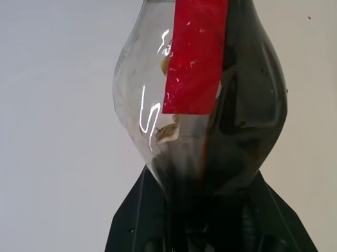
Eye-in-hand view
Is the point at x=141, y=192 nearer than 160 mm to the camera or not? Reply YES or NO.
YES.
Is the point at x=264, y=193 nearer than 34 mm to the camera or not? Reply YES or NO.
NO.
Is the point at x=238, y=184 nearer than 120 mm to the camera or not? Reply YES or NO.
YES.
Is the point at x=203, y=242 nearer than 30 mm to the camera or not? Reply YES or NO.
NO.
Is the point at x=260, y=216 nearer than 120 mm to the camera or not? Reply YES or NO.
YES.
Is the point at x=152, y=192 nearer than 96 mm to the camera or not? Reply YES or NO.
YES.
